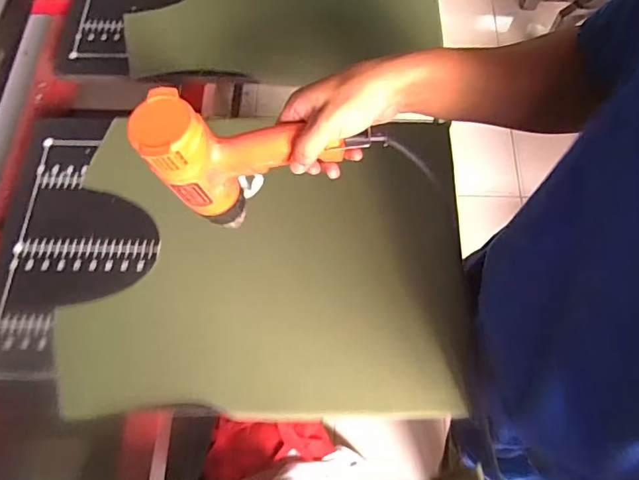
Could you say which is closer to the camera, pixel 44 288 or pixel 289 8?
pixel 44 288

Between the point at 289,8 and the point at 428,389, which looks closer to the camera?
the point at 428,389

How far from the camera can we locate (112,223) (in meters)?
0.63

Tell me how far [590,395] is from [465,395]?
0.23 metres

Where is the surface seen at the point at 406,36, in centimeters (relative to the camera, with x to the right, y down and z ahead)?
(17.6, -40.9, 96.0)

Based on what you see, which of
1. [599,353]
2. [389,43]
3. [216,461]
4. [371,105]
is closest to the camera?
[599,353]

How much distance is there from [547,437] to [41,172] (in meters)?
0.67

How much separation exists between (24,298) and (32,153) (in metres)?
0.21

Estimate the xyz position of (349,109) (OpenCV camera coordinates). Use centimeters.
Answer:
(2.6, -10.9, 40.0)

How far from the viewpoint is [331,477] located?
116.1 centimetres

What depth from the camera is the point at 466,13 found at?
1833 millimetres

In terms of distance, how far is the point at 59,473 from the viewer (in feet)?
2.12

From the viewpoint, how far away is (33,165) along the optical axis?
26.60 inches

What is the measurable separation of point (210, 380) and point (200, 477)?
67.4cm

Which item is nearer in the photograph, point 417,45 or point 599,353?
point 599,353

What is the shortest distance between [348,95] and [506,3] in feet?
5.58

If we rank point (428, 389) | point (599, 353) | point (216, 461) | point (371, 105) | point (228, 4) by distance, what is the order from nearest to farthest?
point (599, 353), point (371, 105), point (428, 389), point (228, 4), point (216, 461)

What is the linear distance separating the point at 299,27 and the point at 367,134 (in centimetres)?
55.0

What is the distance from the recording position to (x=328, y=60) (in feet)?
3.05

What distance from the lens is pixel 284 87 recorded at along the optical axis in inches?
28.62

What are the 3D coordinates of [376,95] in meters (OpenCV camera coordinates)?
(0.048, -0.120, 0.398)

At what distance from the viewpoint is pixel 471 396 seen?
1.809 ft

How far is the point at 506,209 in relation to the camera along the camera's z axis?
58.72 inches
